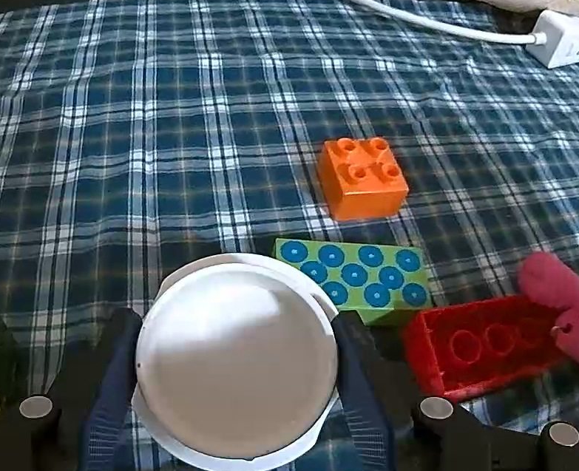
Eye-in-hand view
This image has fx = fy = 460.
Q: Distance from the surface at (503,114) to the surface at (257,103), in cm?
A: Estimated: 16.6 cm.
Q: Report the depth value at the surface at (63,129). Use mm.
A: Approximately 206 mm.
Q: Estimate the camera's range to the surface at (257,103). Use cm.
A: That's 23.8 cm.
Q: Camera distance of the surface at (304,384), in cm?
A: About 11.1 cm.
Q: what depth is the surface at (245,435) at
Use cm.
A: Its depth is about 10.6 cm.
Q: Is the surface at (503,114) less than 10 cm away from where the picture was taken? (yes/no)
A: no
